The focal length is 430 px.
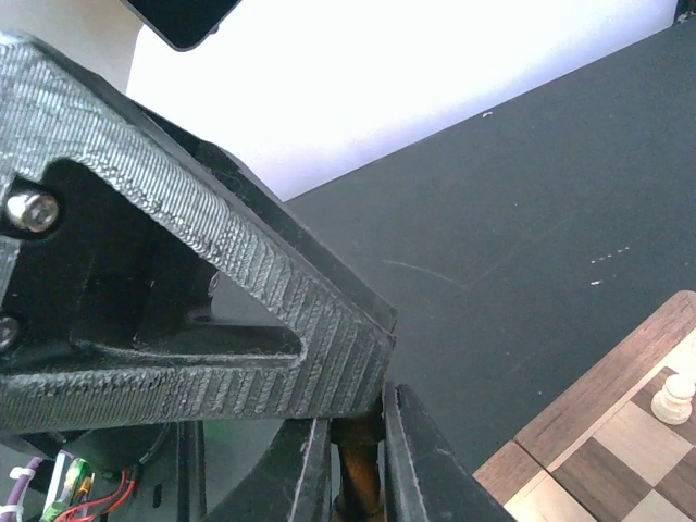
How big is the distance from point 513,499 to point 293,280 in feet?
0.64

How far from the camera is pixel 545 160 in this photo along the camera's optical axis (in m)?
0.41

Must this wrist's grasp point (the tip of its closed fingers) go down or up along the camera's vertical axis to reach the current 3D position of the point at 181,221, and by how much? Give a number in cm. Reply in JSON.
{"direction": "up", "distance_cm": 4.0}

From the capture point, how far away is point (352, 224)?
1.449 ft

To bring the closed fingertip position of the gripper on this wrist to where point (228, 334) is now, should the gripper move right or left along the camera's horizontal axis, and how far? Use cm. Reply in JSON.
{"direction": "left", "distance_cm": 3.0}

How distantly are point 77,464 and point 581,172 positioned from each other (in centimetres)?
48.9

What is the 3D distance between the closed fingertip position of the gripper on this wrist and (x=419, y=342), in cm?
22.8

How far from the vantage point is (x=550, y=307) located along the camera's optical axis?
30.1cm

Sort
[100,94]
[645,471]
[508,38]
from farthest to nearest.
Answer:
1. [508,38]
2. [645,471]
3. [100,94]

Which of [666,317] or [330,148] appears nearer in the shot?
[666,317]

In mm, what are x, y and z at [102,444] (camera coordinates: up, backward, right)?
(-121, -279, -160)

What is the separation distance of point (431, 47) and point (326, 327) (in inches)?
21.07

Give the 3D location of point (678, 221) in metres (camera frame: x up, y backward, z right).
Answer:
(0.031, -0.316, 0.251)

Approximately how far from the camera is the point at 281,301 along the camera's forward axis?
0.244 ft

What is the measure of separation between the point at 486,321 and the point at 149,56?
1.409 ft

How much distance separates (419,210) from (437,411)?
210mm

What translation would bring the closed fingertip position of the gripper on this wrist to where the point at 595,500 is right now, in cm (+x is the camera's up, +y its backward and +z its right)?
(-7.7, -10.0, 11.4)

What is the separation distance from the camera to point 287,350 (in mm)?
83

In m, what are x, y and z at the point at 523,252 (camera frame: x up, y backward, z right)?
(0.008, -0.343, 0.146)

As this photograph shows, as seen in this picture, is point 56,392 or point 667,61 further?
point 667,61

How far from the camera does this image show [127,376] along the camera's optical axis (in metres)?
0.07

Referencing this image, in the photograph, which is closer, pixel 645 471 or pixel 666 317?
pixel 645 471

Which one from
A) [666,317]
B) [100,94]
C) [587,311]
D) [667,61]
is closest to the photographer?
[100,94]

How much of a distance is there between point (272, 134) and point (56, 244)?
0.49m

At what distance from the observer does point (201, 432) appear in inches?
12.70

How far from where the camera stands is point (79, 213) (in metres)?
0.07

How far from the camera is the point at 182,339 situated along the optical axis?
100 millimetres
